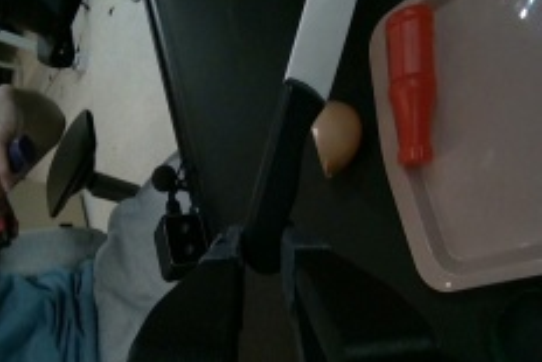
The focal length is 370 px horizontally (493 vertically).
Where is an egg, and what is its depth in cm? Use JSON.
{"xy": [337, 129], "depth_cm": 24.7}
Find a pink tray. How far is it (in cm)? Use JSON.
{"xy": [473, 216], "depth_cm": 20.7}
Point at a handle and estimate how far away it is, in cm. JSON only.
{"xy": [274, 192], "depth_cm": 12.4}
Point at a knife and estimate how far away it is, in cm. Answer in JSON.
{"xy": [328, 15], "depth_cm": 11.5}
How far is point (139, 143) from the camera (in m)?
1.606
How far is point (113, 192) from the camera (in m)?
0.805
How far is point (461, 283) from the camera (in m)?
0.203
